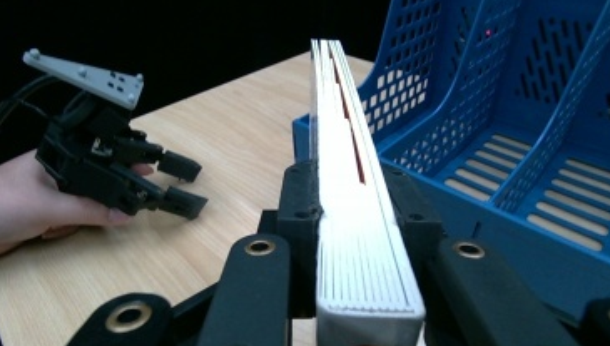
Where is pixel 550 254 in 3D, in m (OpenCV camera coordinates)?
(0.139, 0.046, 0.199)

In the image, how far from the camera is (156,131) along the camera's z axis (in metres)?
0.49

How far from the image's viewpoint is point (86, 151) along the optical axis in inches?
11.25

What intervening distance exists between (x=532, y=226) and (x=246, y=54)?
1.13m

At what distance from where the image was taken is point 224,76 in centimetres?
117.8

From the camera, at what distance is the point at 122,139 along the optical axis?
0.34 m

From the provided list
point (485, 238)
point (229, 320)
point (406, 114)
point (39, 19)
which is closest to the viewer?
point (229, 320)

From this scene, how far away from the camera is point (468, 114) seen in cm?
37.7

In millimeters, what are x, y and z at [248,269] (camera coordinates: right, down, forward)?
(-10, 18, 66)

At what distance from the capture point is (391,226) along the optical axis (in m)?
0.08

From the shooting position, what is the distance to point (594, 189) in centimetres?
34.8

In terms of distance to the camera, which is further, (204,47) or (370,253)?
(204,47)

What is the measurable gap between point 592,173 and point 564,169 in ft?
0.08

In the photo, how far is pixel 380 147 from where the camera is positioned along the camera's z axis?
417 mm

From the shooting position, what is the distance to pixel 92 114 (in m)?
0.28

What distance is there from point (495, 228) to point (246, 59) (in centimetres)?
112.0

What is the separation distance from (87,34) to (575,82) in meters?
0.95

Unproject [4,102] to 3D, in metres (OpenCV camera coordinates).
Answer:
(-0.250, -0.058, 0.307)

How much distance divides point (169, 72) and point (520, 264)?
3.372 feet

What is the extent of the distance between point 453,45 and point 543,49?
0.316 ft

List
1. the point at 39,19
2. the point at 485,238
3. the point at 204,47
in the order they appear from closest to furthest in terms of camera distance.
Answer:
the point at 485,238
the point at 39,19
the point at 204,47

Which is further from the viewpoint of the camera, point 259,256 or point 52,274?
point 52,274

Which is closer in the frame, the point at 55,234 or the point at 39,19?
the point at 55,234
